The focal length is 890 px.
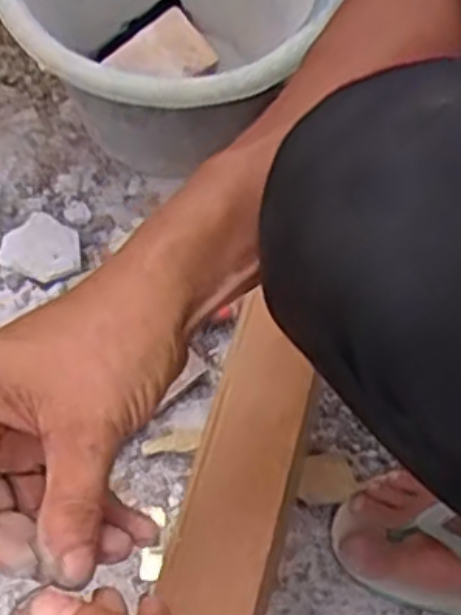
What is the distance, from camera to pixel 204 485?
46.8 cm

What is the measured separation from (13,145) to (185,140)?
0.565 feet

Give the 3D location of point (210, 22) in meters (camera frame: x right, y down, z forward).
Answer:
(-0.017, -0.249, 0.836)

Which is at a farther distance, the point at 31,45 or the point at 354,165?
the point at 31,45

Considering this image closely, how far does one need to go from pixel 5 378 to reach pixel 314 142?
14.0 centimetres

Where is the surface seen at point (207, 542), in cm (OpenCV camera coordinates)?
(-1.2, 12.1, 44.7)

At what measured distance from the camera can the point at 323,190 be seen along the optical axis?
30.1 cm

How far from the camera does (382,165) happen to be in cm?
29.0

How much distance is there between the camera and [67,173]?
80.3cm

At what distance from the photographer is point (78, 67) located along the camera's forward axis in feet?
2.121

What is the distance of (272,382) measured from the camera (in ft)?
1.650

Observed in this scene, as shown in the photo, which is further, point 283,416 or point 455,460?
point 283,416

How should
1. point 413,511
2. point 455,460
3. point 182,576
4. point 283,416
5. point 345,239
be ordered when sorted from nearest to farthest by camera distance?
point 345,239
point 455,460
point 182,576
point 283,416
point 413,511

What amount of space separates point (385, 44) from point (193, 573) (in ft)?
0.867

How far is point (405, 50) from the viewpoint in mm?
406

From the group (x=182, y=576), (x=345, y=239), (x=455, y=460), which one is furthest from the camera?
(x=182, y=576)

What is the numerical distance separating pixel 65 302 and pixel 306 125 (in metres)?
0.112

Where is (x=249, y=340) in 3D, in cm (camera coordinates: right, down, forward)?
(1.1, 2.0, 51.8)

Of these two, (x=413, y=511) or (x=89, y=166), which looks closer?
(x=413, y=511)

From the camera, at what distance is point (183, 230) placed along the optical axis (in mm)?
367

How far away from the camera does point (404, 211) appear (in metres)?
0.283

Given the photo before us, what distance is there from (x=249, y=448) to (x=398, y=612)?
0.233 meters

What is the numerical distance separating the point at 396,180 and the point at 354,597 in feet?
1.399
